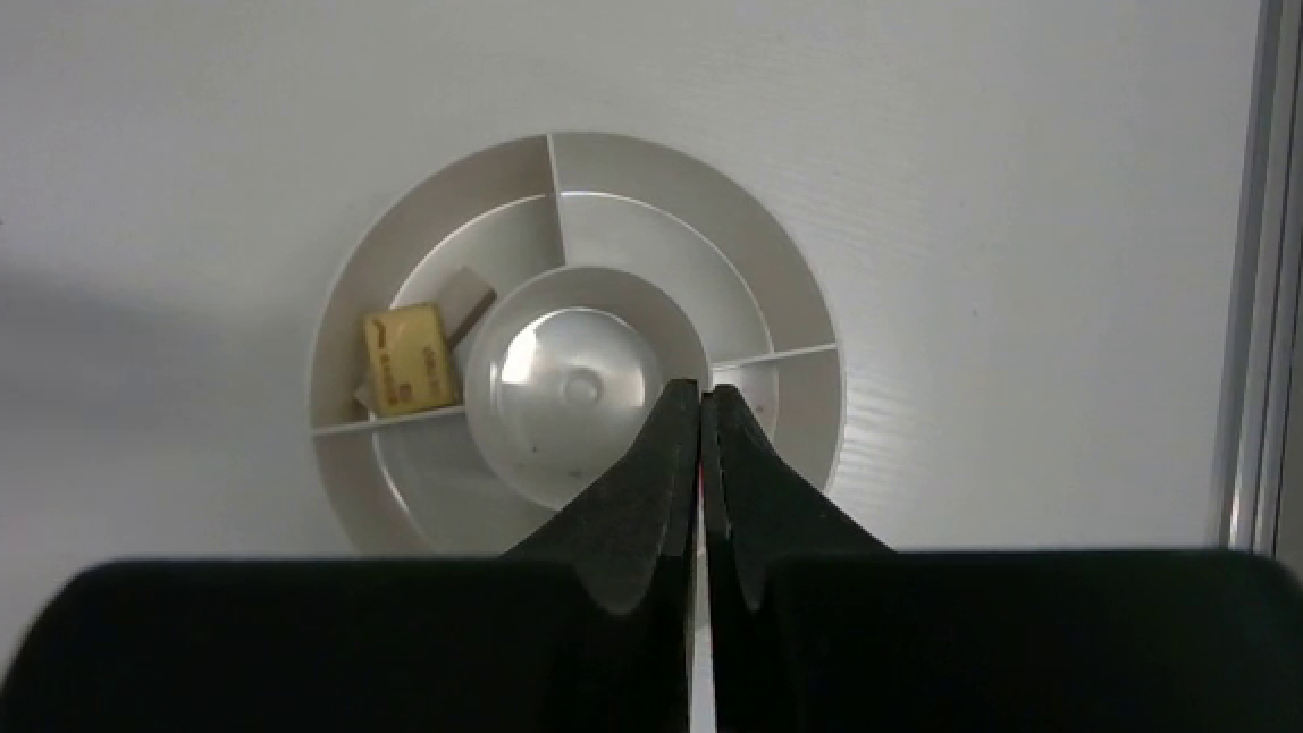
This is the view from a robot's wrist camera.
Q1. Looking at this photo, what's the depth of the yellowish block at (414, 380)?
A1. Its depth is about 25.8cm.

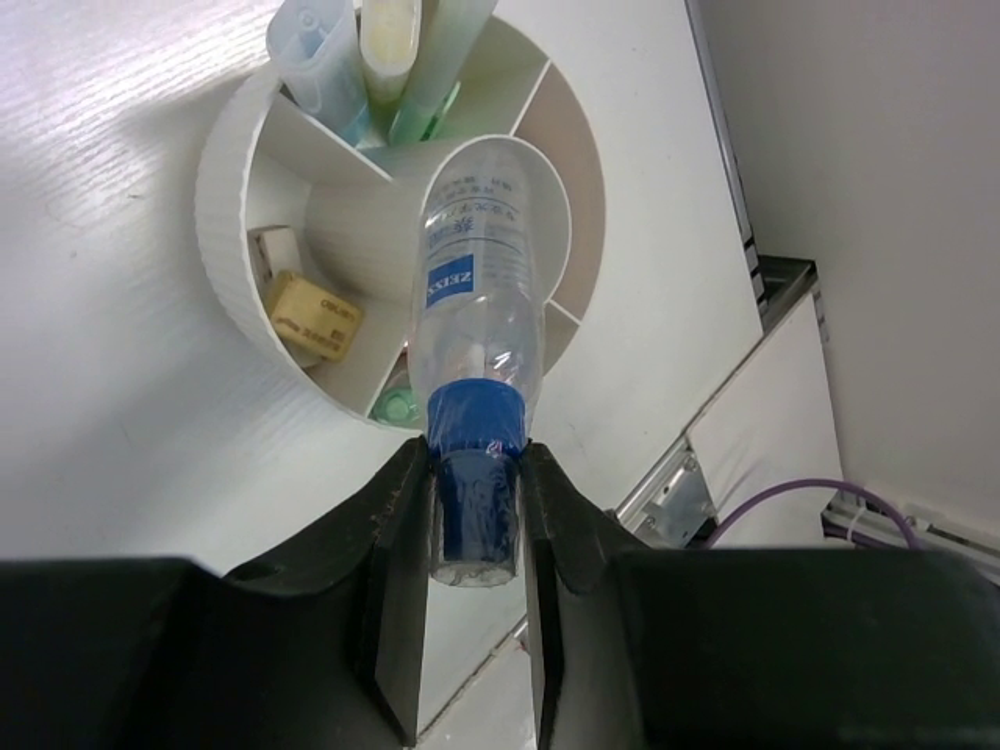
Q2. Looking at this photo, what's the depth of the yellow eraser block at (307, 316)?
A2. Its depth is about 22.3cm.

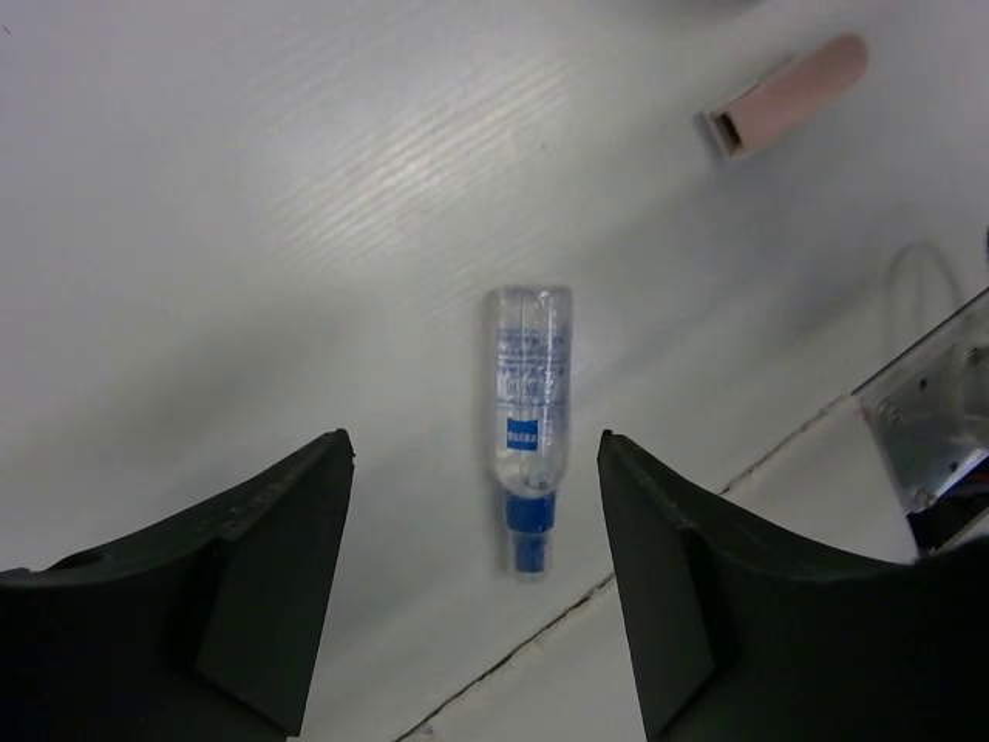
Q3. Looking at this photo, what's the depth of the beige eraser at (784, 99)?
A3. Its depth is about 26.5cm.

